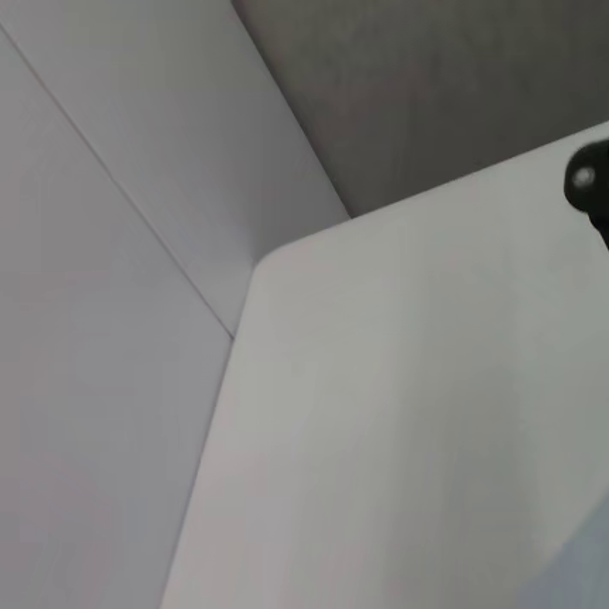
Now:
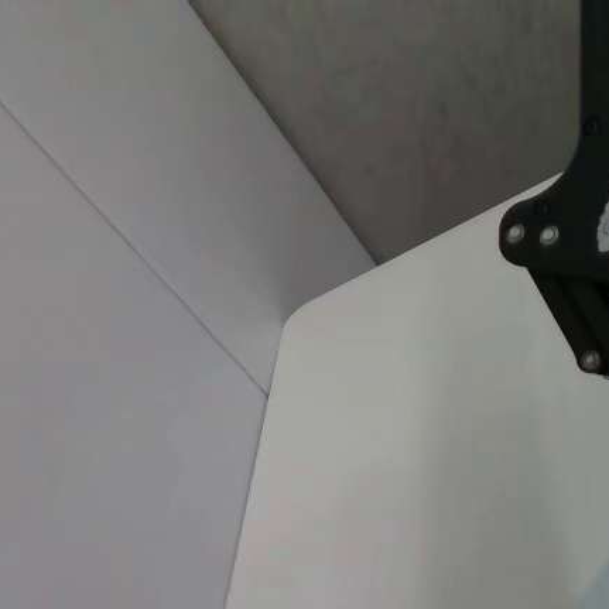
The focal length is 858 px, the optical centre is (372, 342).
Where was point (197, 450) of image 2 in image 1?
[158, 388]
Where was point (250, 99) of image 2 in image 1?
[237, 27]
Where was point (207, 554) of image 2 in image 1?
[161, 498]
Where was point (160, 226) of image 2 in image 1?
[136, 149]
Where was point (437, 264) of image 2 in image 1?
[422, 221]
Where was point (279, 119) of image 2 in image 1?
[264, 52]
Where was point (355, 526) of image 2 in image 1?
[320, 482]
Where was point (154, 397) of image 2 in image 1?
[118, 329]
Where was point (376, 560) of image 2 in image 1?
[341, 518]
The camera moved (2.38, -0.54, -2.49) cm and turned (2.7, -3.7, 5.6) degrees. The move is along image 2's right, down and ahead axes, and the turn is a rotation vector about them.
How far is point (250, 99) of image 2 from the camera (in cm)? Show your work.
Match in image 1: (237, 27)
Lens distortion: small
Corrected for the turn = (237, 27) rotated by (-2.7, 3.7, -5.6) degrees = (268, 86)
Disparity in x = 268 - 250 = 18 px
Pixels from centre = 268 - 372 = -104 px
Depth = (focal length * move right - pixels from centre * move ahead) / disparity = (858 * 2.38 - (-104) * (-2.49)) / 18 = (2042.04 - 258.96) / 18 = 1783.08 / 18 = 99.1 cm
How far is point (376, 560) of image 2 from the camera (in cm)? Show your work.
Match in image 1: (341, 518)
Lens distortion: small
Corrected for the turn = (341, 518) rotated by (-2.7, 3.7, -5.6) degrees = (416, 560)
Disparity in x = 416 - 376 = 40 px
Pixels from centre = 416 - 372 = 44 px
Depth = (focal length * move right - pixels from centre * move ahead) / disparity = (858 * 2.38 - 44 * (-2.49)) / 40 = (2042.04 - (-109.56)) / 40 = 2151.6 / 40 = 53.8 cm
